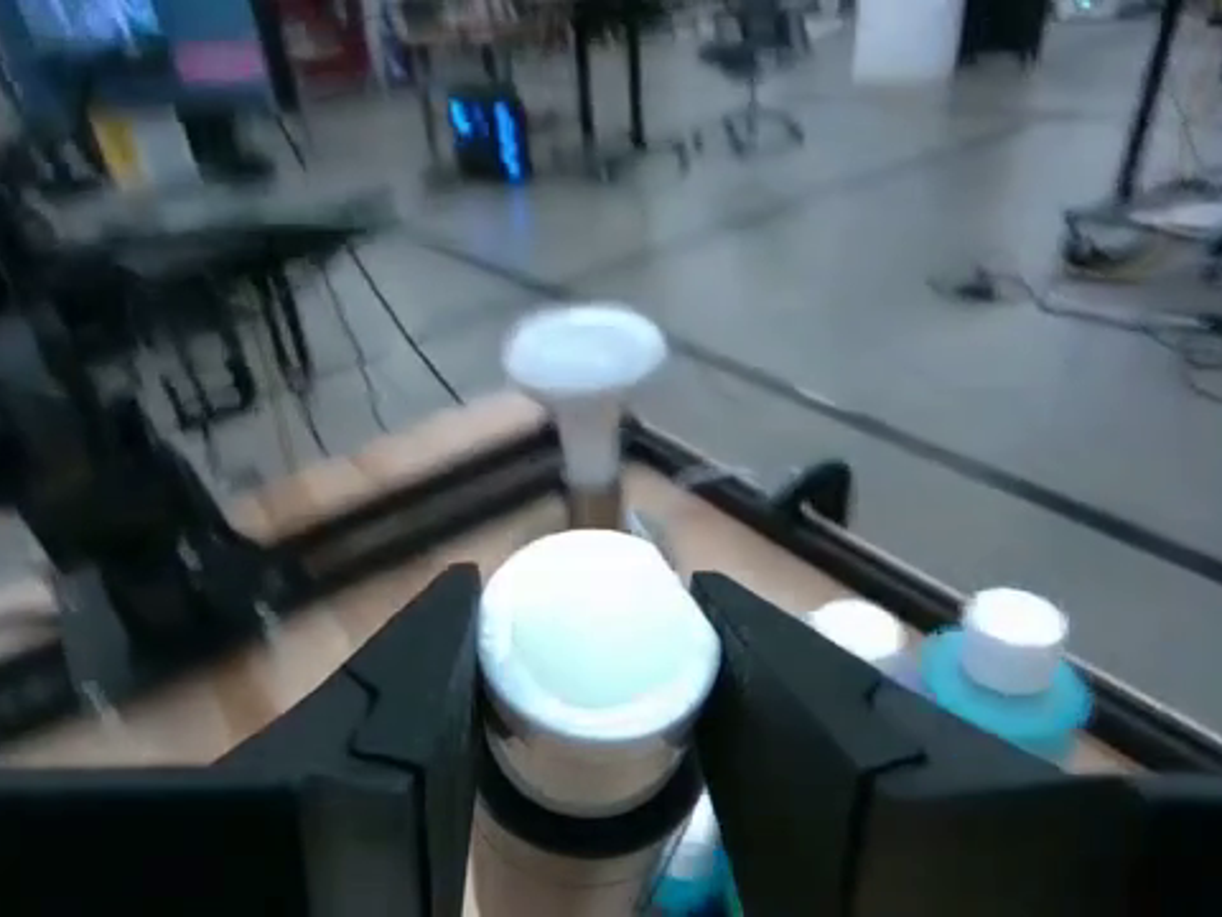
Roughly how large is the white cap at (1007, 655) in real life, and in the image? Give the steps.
Actual span ~ 3.3 cm
Edges: (998, 692), (1023, 593)
Apparent span = sqrt((1023 - 998)**2 + (692 - 593)**2) = 102 px
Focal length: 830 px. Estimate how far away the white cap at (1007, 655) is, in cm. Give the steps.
Distance from the camera = focal length * actual span / apparent span = 830 * 3.3 / 102 = 26.9 cm
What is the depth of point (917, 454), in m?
2.122
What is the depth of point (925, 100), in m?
5.252
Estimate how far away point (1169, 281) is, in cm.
275.1
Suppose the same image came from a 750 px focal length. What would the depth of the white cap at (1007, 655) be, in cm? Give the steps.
Distance from the camera = focal length * actual span / apparent span = 750 * 3.3 / 102 = 24.3 cm
